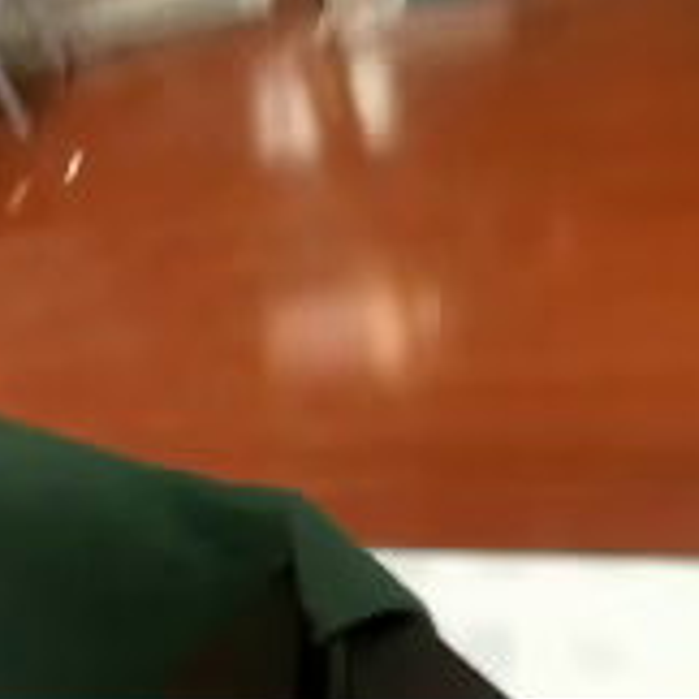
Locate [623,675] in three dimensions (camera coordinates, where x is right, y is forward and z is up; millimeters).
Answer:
(191, 688, -227)

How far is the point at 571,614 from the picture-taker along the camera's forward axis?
2.386ft

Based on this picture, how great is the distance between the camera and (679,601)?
28.11 inches

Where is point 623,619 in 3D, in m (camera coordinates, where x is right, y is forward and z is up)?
(0.198, 0.716, -0.195)

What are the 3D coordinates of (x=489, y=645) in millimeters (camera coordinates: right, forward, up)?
(103, 725, -218)

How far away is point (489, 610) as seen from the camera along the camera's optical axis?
0.74 m

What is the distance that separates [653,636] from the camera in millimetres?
702

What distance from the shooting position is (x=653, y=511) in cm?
79.3

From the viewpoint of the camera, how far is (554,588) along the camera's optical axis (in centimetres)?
74.4

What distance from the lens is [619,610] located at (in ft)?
2.37

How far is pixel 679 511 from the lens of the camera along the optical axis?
0.79 m

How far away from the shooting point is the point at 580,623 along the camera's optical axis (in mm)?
721
